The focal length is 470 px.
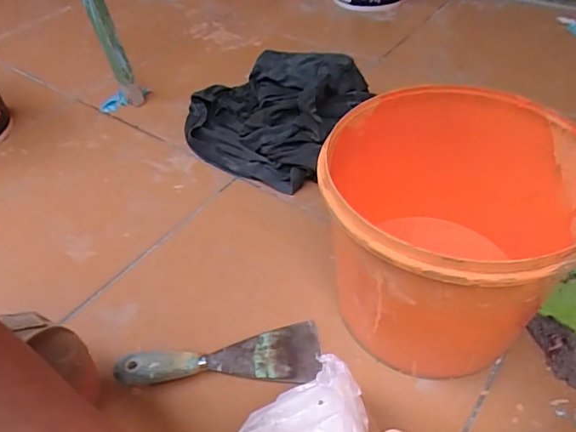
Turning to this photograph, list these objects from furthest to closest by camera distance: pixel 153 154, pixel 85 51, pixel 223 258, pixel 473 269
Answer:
1. pixel 85 51
2. pixel 153 154
3. pixel 223 258
4. pixel 473 269

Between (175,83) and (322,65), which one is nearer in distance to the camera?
(322,65)

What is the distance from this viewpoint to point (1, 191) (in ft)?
2.322

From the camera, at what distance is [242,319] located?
521 millimetres

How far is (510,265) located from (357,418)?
175mm

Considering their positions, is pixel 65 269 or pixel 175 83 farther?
pixel 175 83

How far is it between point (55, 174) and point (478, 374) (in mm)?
642

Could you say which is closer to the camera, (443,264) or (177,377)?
(443,264)

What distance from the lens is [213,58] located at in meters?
1.064

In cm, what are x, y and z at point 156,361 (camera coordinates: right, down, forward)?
(-12.9, 14.3, 46.2)

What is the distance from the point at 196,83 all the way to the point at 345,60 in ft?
1.580

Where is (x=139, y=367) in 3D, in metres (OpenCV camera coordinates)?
(-0.144, 0.148, 0.459)

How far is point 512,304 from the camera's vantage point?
357 mm

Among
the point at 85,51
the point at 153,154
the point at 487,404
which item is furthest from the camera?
the point at 85,51

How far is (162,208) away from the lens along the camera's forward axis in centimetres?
65.7

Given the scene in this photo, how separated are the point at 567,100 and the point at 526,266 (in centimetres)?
63.2

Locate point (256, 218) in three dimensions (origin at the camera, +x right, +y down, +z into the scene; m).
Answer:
(-0.042, 0.004, 0.628)

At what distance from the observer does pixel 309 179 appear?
665mm

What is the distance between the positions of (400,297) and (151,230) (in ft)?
1.230

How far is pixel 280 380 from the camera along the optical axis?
465mm

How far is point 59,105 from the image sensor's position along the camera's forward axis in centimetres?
91.1

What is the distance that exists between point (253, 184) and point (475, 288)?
405 mm

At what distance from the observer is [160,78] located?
3.867 feet
